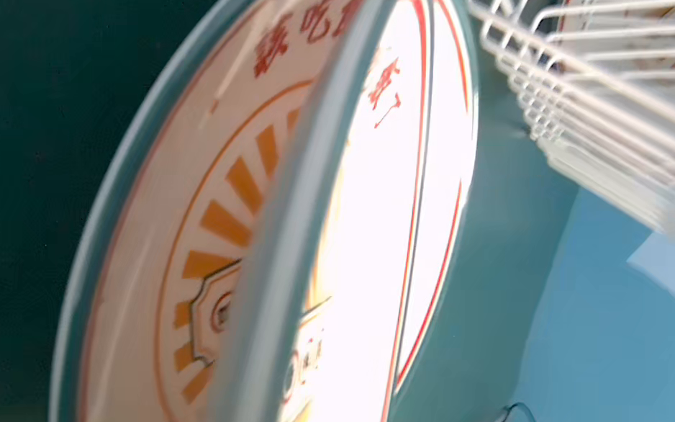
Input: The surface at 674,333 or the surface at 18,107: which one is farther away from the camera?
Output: The surface at 674,333.
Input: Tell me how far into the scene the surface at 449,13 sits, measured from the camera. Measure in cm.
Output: Approximately 18.3 cm.
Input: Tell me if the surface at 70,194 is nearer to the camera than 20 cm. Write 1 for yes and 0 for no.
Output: 1
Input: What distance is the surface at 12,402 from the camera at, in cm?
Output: Approximately 9.6 cm.
